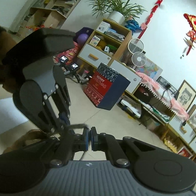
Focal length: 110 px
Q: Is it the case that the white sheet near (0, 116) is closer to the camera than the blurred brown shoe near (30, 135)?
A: No
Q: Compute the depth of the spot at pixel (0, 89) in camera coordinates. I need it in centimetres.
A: About 34.1 cm.
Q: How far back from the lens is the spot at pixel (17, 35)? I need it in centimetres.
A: Approximately 158.7 cm.
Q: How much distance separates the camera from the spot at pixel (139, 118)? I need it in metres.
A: It's roughly 1.209 m from the lens.
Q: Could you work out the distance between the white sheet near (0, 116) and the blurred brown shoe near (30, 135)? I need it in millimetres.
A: Around 173 mm, point to point.
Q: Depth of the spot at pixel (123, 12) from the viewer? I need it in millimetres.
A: 1105 mm, roughly.
